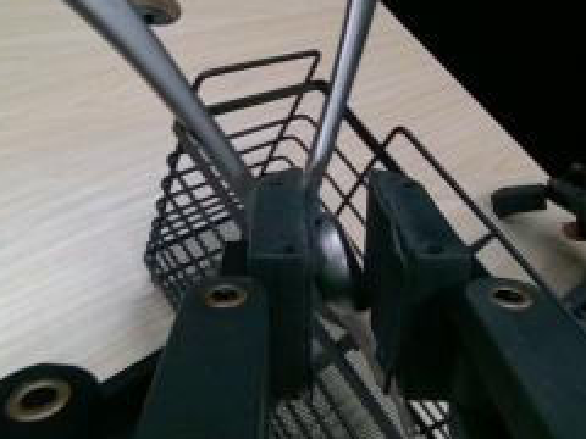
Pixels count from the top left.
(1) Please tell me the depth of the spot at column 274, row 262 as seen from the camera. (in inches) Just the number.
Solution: 3.0
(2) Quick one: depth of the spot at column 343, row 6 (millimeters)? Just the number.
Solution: 522
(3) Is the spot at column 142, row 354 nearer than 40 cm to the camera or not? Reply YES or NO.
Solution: YES
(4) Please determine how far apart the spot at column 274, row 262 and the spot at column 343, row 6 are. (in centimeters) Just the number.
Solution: 50.0
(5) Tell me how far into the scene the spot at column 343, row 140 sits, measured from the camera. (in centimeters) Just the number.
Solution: 41.8
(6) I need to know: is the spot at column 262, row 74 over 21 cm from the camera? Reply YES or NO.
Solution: YES
